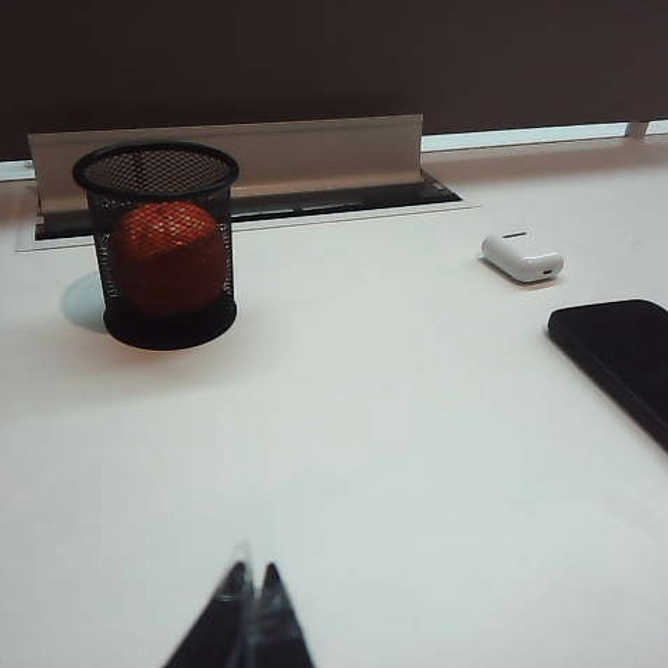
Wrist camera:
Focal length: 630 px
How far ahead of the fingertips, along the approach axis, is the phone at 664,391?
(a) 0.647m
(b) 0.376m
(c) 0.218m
(c)
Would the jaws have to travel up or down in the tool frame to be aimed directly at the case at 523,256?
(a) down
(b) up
(a)
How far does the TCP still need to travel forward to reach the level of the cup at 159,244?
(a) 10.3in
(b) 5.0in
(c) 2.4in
(a)
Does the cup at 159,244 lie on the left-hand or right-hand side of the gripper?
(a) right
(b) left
(b)
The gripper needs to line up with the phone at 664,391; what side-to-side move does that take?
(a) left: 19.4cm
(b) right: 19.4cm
(b)
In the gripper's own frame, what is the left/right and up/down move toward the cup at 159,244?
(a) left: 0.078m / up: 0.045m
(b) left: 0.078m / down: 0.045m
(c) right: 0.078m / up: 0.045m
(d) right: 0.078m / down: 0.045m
(b)
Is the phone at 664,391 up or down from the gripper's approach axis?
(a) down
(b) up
(a)
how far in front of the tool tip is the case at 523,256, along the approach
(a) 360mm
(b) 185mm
(a)
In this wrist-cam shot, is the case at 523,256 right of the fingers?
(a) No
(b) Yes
(b)
